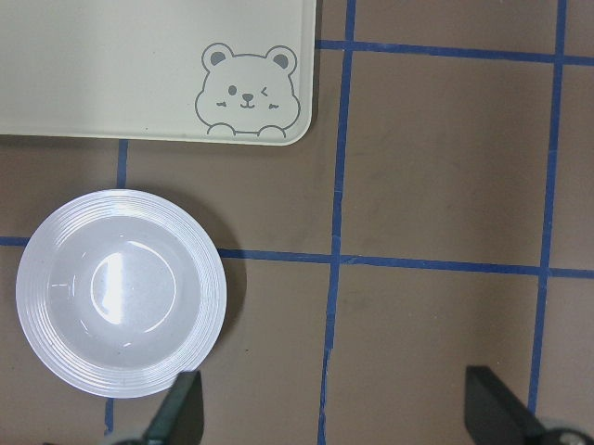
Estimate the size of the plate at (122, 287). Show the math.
Real span ≈ 22.2 cm
Edges: (16, 293), (225, 293)
Span in the image = 225 - 16 = 209 px
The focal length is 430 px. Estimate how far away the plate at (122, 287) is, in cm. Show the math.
Depth = focal length * real span / span in the image = 430 * 22.2 / 209 = 45.7 cm
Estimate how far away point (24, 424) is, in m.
0.492
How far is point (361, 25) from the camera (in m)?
0.480
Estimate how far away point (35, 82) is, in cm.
47.7
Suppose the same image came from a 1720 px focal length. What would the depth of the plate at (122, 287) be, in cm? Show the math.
Depth = focal length * real span / span in the image = 1720 * 22.2 / 209 = 182.7 cm
